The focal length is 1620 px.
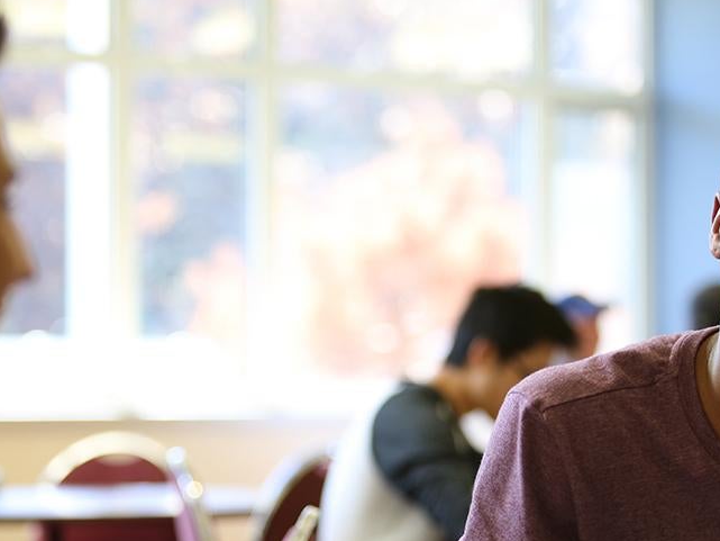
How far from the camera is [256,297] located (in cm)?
716

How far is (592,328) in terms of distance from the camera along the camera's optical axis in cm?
497

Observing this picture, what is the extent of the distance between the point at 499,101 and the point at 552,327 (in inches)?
170

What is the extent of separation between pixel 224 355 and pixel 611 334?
80.9 inches

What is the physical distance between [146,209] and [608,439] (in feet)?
17.8

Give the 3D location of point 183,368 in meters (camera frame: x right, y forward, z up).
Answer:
(-0.76, 6.96, -0.42)

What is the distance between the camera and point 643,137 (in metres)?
8.08

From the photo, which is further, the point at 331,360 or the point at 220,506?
the point at 331,360

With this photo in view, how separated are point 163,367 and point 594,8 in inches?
110

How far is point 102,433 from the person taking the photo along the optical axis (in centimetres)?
658

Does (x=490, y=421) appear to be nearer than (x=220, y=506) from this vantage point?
Yes

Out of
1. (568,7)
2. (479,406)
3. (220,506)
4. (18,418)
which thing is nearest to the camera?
(479,406)

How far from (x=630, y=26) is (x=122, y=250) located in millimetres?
2852

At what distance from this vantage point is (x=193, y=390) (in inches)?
274

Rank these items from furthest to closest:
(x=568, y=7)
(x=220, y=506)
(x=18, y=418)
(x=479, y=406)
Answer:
1. (x=568, y=7)
2. (x=18, y=418)
3. (x=220, y=506)
4. (x=479, y=406)

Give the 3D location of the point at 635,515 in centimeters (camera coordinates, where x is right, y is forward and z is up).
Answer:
(28, 166, -25)

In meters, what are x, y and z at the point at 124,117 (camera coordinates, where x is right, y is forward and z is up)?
(-0.99, 6.84, 0.64)

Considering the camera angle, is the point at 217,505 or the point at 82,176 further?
the point at 82,176

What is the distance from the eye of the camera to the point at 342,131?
734cm

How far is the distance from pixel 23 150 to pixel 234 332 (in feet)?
3.92

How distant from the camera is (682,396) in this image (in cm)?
173

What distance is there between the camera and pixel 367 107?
739 cm

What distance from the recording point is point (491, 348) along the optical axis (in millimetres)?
3445
